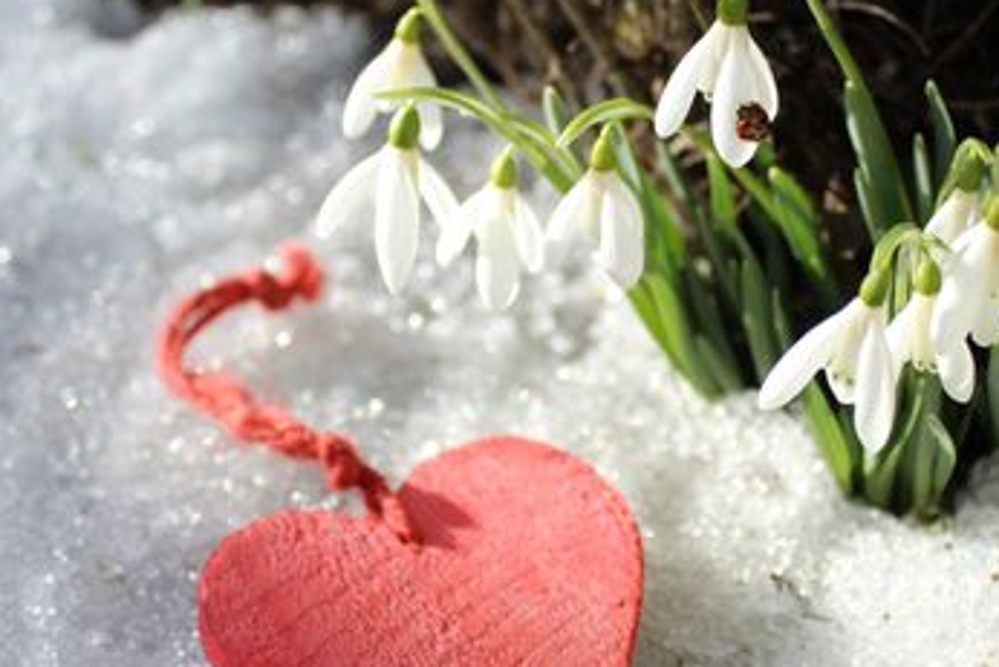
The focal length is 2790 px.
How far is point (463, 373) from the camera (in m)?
0.469
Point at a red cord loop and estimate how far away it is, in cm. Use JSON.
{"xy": [246, 402], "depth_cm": 44.6}
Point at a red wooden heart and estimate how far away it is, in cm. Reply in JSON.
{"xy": [443, 625], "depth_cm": 40.0}
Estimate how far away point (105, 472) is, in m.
0.452
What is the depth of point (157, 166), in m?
0.517
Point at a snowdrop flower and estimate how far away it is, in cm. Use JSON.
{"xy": [391, 197], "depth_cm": 38.3}
